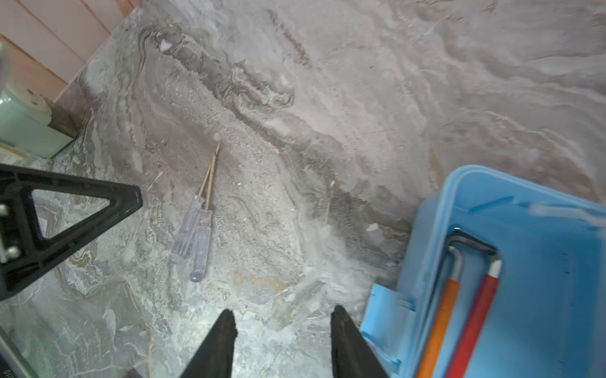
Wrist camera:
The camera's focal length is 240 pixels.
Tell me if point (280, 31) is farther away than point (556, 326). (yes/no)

Yes

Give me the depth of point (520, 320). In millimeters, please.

~238 mm

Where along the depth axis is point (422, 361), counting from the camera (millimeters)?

~223 mm

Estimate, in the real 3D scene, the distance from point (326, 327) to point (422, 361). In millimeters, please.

~86 mm

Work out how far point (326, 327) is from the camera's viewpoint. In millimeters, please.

~239 mm

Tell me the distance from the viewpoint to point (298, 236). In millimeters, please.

~263 mm

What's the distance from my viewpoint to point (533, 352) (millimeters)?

~231 mm

